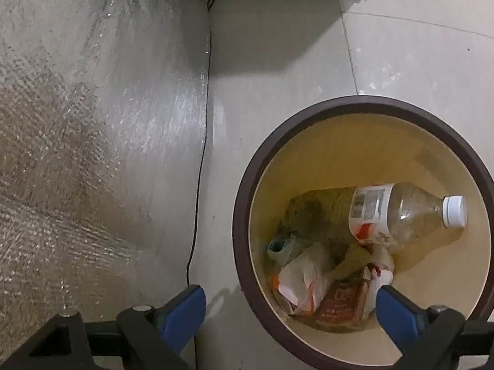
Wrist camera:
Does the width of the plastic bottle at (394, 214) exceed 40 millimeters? yes
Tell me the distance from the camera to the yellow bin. 338 millimeters
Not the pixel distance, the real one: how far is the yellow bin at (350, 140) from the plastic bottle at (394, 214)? 87 millimeters
